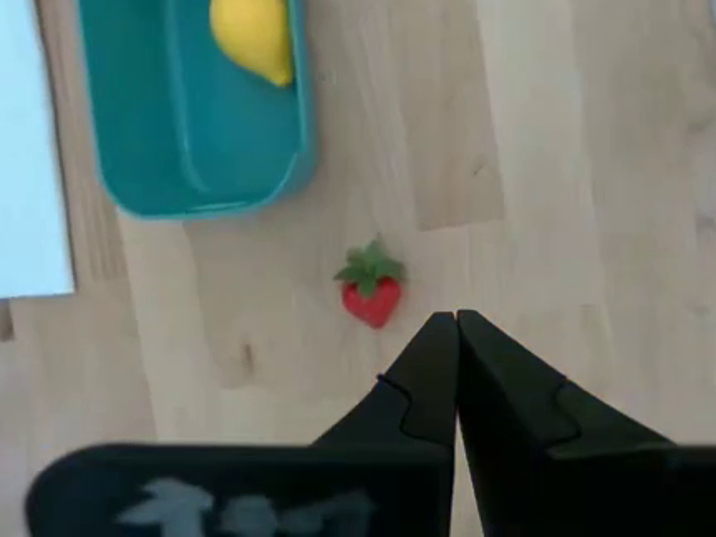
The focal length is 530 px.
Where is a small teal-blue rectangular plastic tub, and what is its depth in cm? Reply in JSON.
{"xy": [204, 131], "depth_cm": 31.1}
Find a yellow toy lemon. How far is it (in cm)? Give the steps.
Position in the image: (249, 4)
Edge pixels: (211, 28), (287, 23)
Size in pixels = sqrt((287 - 211)**2 + (28 - 23)**2) = 76 px
Real size ~ 3.8 cm
Distance from the camera = focal length * real size / size in pixels = 530 * 3.8 / 76 = 26.5 cm
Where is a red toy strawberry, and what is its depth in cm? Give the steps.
Position in the image: (373, 272)
Edge pixels: (351, 313), (386, 254)
Size in pixels = sqrt((386 - 351)**2 + (313 - 254)**2) = 69 px
Real size ~ 3.8 cm
Distance from the camera = focal length * real size / size in pixels = 530 * 3.8 / 69 = 29.2 cm
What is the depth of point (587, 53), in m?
0.27
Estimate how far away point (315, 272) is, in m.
0.31
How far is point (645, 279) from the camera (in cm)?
27.9
